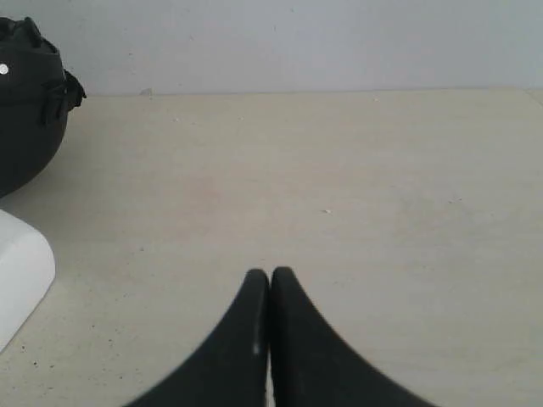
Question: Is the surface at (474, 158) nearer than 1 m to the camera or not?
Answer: Yes

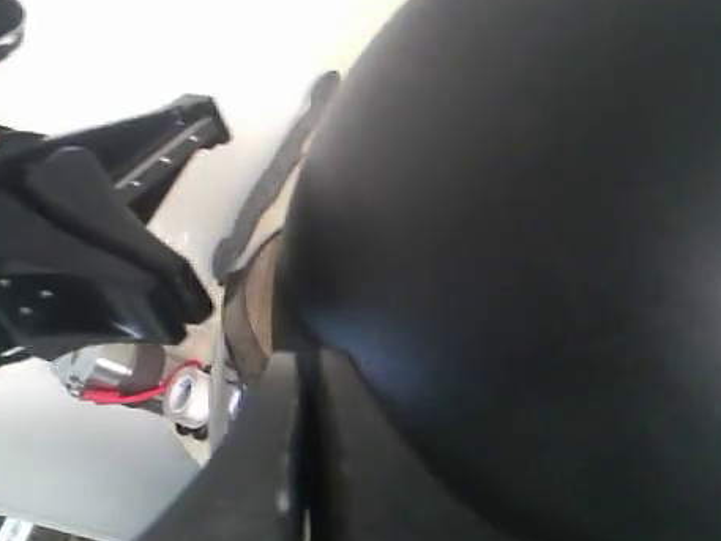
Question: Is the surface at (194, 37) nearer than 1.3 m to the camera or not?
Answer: Yes

